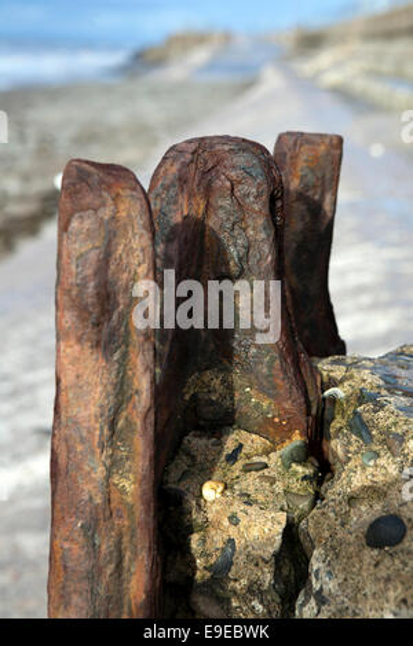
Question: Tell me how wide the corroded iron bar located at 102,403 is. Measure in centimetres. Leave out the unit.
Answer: 5.6

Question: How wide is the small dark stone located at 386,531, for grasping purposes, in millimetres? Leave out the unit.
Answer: 20

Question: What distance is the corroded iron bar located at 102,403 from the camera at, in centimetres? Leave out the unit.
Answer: 55.9

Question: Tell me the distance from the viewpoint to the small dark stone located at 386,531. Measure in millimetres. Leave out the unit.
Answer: 580

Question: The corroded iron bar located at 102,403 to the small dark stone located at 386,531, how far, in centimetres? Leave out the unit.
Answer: 18.8

